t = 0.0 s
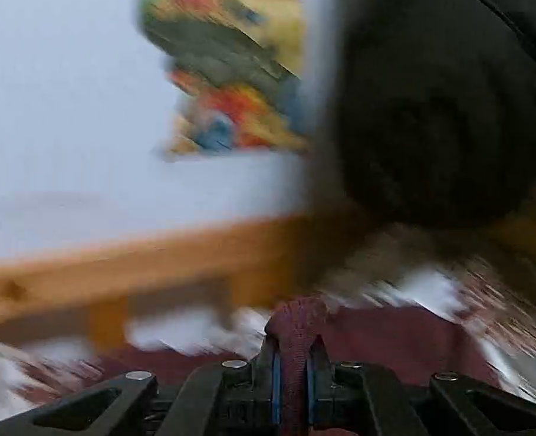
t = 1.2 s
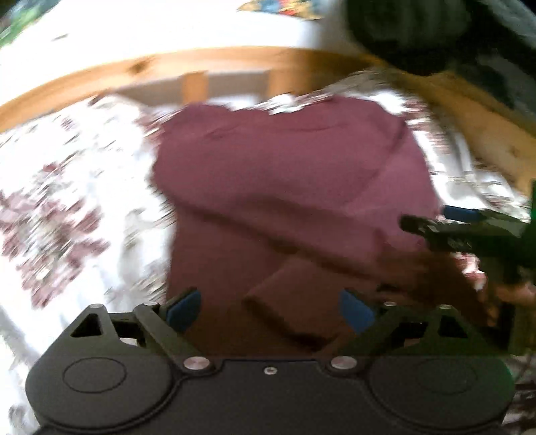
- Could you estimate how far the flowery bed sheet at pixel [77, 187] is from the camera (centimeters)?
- ~24.3 centimetres
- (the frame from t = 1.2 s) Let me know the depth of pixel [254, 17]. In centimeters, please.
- ~40.8 centimetres
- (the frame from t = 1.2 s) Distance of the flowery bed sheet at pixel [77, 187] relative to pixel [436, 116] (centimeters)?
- ~69.8 centimetres
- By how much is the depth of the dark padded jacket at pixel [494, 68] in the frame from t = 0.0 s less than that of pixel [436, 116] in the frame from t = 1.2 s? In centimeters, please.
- 8.2 centimetres
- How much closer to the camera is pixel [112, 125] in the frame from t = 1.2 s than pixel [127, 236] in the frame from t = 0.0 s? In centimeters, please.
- 23.2 centimetres
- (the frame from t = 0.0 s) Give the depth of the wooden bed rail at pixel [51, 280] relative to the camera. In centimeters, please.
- ~44.4 centimetres
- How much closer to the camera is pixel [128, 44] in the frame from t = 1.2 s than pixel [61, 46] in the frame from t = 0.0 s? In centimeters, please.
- 14.5 centimetres
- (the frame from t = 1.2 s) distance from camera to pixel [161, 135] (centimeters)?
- ~32.8 centimetres
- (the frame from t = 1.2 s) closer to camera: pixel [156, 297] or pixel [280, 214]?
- Pixel [156, 297]
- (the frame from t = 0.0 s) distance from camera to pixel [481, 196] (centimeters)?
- ~42.8 centimetres
